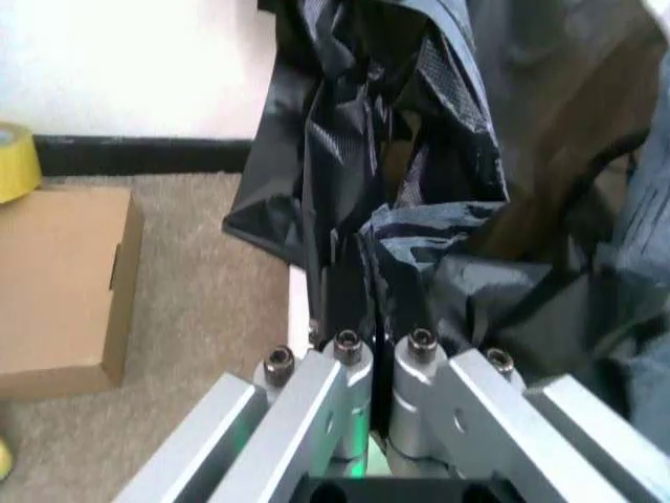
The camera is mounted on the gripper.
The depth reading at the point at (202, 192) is 21 in.
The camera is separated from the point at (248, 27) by 17 in.
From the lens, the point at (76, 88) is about 17 in away.
